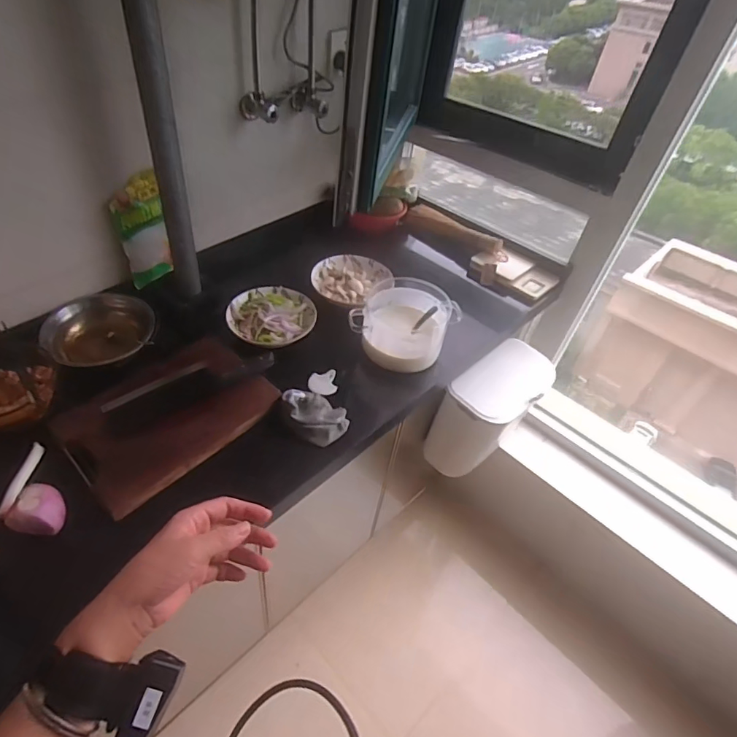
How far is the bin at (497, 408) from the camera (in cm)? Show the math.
Endpoints: (533, 348), (429, 464)
Actual span ≈ 35.4 cm
Span in the image = √((533 - 429)² + (464 - 348)²) = 156 px
Focal length ≈ 480 px
Depth = focal length × actual span / span in the image = 480 × 35.4 / 156 = 108.9 cm
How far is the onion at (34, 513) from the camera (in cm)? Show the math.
Endpoints: (2, 515), (66, 515)
Actual span ≈ 8.9 cm
Span in the image = 66 - 2 = 64 px
Depth = focal length × actual span / span in the image = 480 × 8.9 / 64 = 66.8 cm
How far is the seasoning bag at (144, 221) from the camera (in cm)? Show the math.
Endpoints: (129, 178), (157, 280)
Actual span ≈ 21.3 cm
Span in the image = √((157 - 129)² + (280 - 178)²) = 106 px
Depth = focal length × actual span / span in the image = 480 × 21.3 / 106 = 96.5 cm
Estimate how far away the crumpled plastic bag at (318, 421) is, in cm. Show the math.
Endpoints: (281, 396), (344, 434)
Actual span ≈ 12.5 cm
Span in the image = √((344 - 281)² + (434 - 396)²) = 74 px
Depth = focal length × actual span / span in the image = 480 × 12.5 / 74 = 81.1 cm
